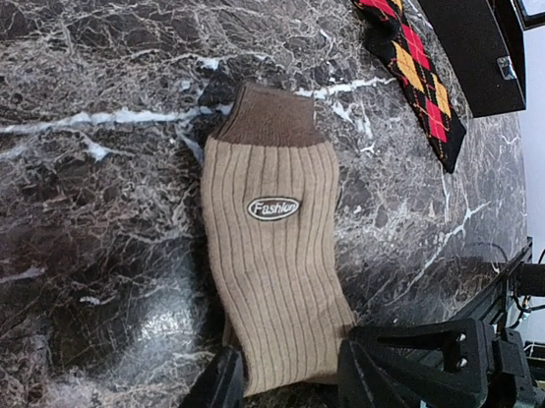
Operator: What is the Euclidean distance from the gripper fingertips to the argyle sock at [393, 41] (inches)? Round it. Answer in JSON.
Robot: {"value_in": 10}
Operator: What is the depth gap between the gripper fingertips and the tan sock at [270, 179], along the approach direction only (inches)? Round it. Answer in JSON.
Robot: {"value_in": 3}
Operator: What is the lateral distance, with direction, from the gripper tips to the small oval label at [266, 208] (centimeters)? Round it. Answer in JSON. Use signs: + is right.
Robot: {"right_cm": -1}
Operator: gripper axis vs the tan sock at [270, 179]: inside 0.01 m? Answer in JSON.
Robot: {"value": false}
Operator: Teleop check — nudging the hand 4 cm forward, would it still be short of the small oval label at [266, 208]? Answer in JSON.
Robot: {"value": true}
